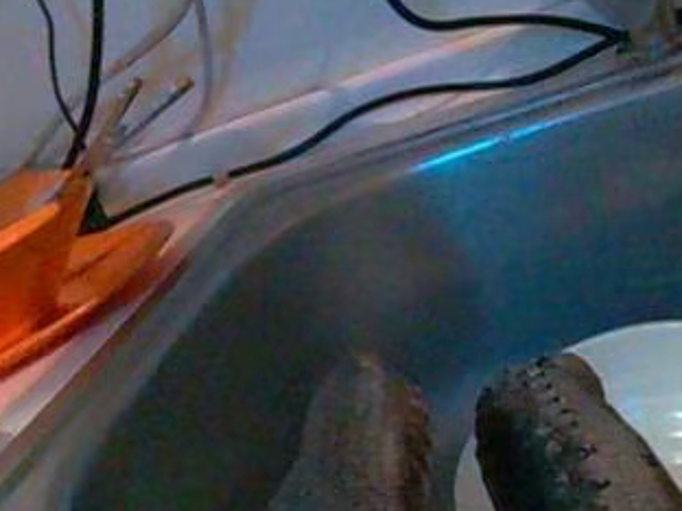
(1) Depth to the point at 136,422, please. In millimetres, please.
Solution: 347 mm
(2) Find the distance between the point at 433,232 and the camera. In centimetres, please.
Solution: 50.8 cm
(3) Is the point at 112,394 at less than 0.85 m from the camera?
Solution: yes
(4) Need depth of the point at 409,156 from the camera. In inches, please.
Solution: 20.3 in
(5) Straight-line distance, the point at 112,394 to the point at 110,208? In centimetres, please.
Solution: 33.2 cm
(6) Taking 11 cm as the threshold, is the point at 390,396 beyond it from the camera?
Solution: no
